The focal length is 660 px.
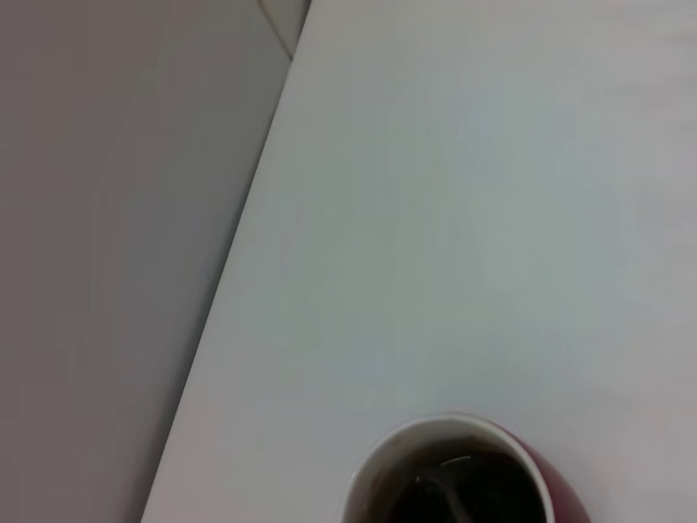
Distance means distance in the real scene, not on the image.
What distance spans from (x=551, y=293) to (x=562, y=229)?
0.04m

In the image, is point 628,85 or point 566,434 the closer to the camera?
point 566,434

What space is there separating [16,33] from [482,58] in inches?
11.81

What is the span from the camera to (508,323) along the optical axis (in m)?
0.36

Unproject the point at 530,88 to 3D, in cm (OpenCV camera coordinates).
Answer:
(12.5, -11.6, 44.0)

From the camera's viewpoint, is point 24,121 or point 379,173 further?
point 379,173

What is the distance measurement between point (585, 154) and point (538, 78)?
7.6 centimetres

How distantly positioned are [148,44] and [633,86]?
295 mm

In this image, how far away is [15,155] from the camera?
32.0 centimetres

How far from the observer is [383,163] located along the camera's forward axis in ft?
1.51

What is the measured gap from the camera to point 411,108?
47.9 centimetres

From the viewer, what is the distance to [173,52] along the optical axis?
0.43 metres

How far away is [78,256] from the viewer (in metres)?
0.35

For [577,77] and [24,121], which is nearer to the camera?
[24,121]

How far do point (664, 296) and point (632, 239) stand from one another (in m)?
0.04

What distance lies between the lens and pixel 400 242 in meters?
0.42

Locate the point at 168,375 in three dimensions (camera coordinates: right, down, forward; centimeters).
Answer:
(-10.9, 7.0, 42.0)

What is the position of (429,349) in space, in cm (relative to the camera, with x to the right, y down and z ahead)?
(4.9, 4.7, 36.9)

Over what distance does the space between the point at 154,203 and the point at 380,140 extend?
0.17 metres

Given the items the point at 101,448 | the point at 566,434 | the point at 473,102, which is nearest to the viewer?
the point at 566,434

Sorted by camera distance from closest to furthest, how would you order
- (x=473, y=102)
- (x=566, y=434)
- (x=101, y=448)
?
(x=566, y=434), (x=101, y=448), (x=473, y=102)

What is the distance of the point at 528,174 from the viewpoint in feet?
1.32

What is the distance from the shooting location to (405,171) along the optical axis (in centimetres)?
44.9
